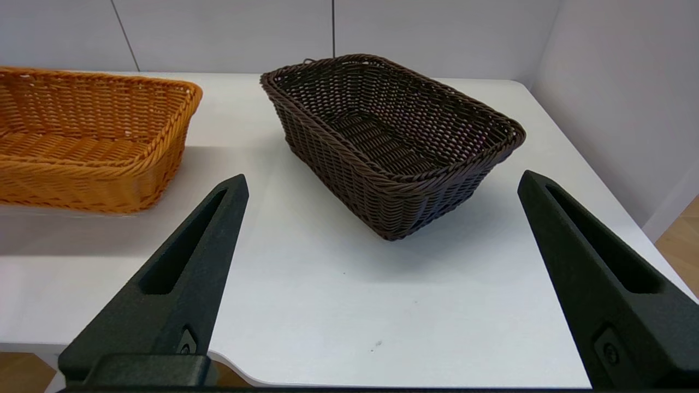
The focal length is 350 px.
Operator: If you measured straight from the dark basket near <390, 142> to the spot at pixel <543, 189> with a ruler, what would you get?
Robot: 41.5cm
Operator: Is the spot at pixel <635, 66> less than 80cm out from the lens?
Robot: yes
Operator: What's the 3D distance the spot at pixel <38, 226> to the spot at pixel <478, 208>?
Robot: 49.0cm
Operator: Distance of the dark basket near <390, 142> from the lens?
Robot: 51.6cm
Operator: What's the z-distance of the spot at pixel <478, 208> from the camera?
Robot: 41.3cm
